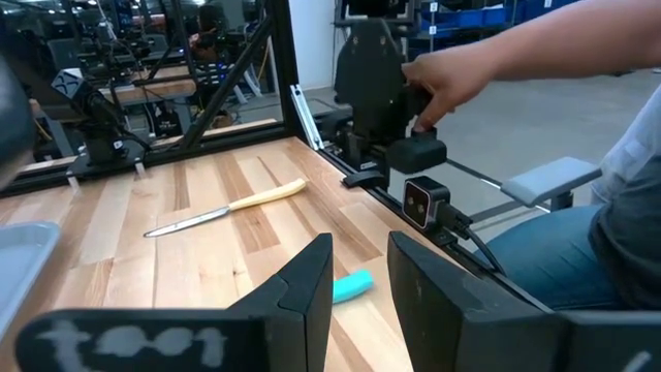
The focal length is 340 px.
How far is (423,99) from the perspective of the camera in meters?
0.354

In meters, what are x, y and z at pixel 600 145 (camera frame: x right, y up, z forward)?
(2.168, 0.357, 2.680)

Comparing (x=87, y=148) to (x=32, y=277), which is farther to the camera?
(x=87, y=148)

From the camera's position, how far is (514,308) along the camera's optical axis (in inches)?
2.35

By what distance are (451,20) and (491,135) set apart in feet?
7.554

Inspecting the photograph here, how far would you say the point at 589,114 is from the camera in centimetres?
339.2

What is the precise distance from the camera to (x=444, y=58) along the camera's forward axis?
0.332m

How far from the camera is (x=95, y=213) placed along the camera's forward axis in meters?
0.483

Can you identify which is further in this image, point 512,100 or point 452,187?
point 512,100

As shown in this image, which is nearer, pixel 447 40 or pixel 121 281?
pixel 121 281

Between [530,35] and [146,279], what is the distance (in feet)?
1.491

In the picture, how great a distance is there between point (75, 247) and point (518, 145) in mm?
3079

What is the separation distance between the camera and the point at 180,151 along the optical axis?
64.9 cm

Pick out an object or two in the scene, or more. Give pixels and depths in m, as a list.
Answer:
- table (125, 223): 0.451 m

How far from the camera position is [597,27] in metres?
0.313

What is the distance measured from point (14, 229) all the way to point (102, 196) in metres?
0.128

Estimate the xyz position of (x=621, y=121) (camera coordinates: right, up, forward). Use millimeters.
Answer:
(2727, 642, 3129)

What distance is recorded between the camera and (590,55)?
32.1 centimetres
